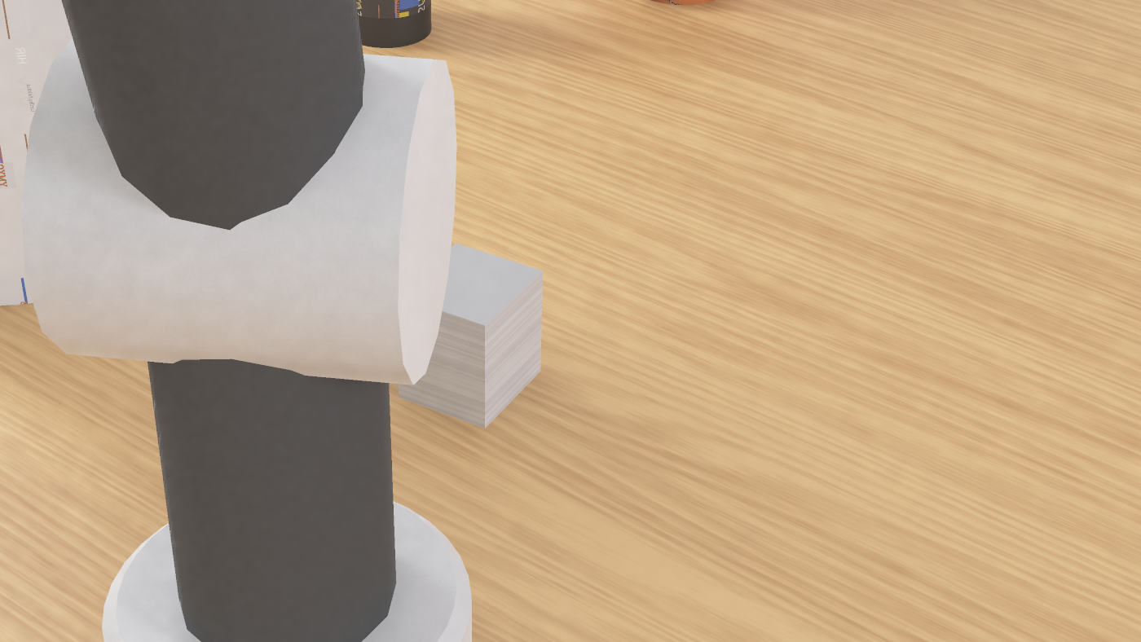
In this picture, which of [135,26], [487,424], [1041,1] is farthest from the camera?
[1041,1]

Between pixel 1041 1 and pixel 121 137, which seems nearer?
pixel 121 137

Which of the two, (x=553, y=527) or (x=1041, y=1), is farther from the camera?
(x=1041, y=1)

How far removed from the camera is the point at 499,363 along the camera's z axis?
0.578m

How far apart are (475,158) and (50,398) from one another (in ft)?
0.723

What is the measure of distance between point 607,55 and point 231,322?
0.472 m

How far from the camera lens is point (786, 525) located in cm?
54.6

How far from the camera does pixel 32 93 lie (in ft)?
1.936

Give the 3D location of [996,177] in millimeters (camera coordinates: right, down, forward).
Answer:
(179, -60, 735)

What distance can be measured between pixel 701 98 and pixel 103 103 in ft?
1.535

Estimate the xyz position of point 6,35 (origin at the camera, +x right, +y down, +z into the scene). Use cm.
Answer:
(-18.6, -9.4, 57.7)

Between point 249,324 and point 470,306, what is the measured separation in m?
0.198

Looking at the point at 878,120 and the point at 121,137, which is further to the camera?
the point at 878,120

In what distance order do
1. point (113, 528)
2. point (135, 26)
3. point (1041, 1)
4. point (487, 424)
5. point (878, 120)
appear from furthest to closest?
point (1041, 1) > point (878, 120) > point (487, 424) > point (113, 528) > point (135, 26)

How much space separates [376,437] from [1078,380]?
0.296 m

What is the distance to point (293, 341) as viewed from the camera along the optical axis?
0.376m

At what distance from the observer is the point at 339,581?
17.08 inches

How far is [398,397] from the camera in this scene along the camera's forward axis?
595 mm

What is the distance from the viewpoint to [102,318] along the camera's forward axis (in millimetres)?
378

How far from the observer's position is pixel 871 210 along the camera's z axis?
0.709m

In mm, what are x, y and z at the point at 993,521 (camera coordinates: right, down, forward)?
(133, 63, 551)

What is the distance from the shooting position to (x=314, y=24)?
1.099 feet

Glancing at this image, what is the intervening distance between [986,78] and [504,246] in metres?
0.270
